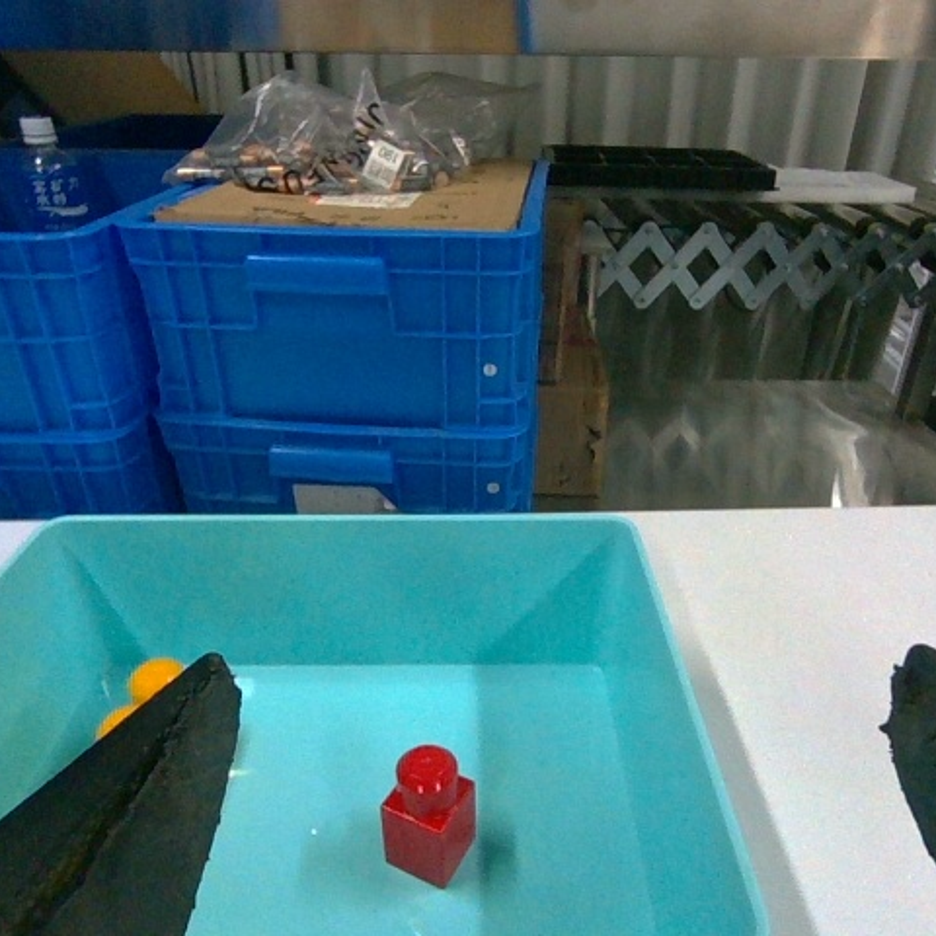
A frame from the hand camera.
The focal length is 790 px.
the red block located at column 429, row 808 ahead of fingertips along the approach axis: 0.138 m
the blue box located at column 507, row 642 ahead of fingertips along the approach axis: 0.270 m
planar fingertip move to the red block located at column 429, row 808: left 0.035 m / down 0.208 m
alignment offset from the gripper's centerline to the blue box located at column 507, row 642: left 0.001 m / down 0.234 m
